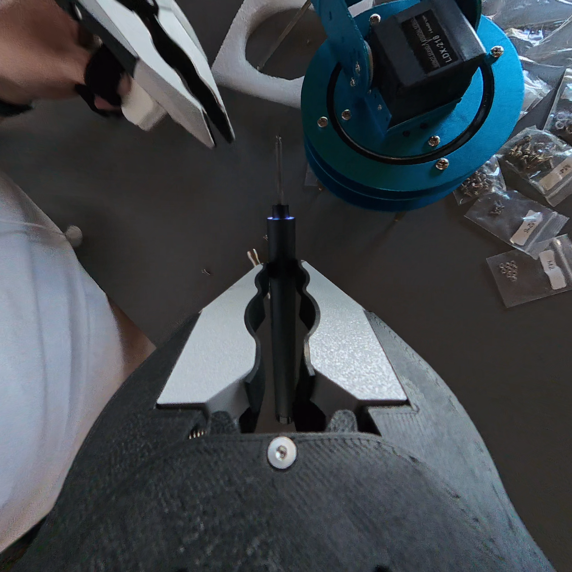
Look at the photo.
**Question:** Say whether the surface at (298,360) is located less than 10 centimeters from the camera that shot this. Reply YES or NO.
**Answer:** NO

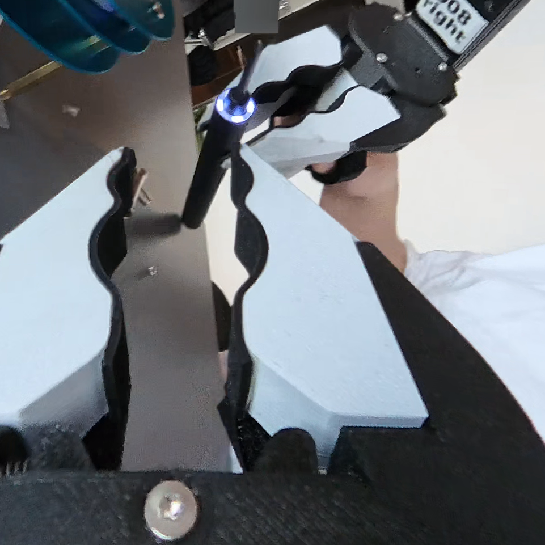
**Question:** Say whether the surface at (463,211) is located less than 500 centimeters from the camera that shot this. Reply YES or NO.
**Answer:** YES

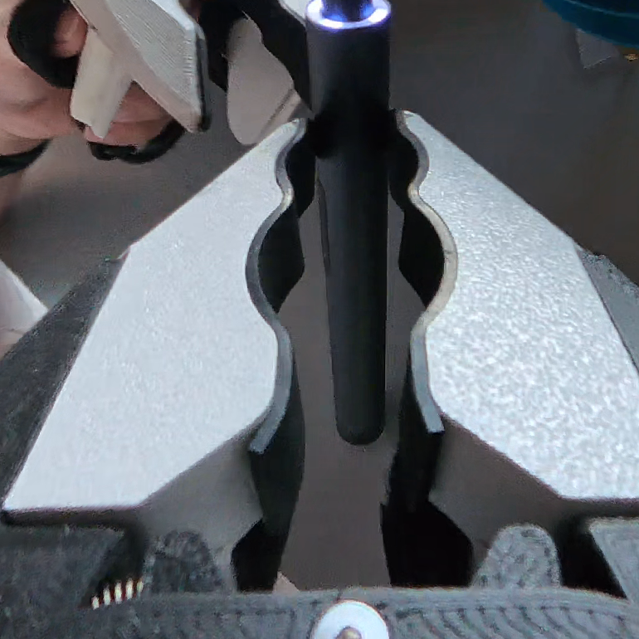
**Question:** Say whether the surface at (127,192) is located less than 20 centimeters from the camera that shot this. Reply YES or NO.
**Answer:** NO

